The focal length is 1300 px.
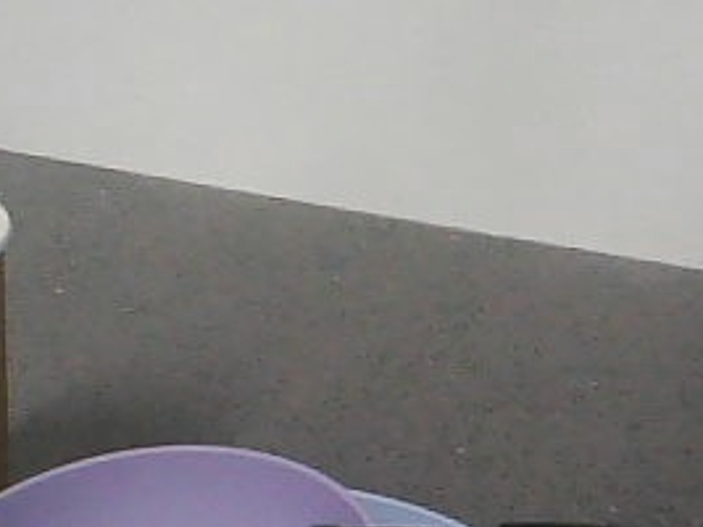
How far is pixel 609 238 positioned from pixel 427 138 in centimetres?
11.7

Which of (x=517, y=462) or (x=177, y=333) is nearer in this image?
(x=517, y=462)

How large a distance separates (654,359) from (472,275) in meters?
0.122

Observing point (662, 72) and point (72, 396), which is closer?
point (72, 396)

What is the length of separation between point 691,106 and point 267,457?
1.145 feet

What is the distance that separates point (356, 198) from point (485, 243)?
87 mm

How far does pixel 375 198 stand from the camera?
765 mm

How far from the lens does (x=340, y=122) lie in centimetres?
75.4

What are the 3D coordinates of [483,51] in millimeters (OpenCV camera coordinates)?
(71, -115, 702)

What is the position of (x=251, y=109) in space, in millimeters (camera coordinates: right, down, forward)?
(-58, -90, 775)

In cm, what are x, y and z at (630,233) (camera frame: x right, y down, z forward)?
(15.4, -1.7, 70.9)

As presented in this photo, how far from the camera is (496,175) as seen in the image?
28.63 inches

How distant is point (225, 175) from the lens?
0.801 m

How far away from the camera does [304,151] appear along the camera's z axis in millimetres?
772

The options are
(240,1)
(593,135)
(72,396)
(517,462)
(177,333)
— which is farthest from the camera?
(240,1)

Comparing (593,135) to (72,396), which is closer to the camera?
(72,396)

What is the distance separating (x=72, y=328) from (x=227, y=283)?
0.085 m

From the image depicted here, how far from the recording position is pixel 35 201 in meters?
0.780

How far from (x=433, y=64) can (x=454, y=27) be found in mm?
25

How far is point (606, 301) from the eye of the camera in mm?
660

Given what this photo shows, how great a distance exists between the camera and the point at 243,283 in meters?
0.684

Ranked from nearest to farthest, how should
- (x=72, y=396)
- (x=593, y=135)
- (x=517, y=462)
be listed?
(x=517, y=462) < (x=72, y=396) < (x=593, y=135)

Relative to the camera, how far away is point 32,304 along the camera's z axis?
661mm
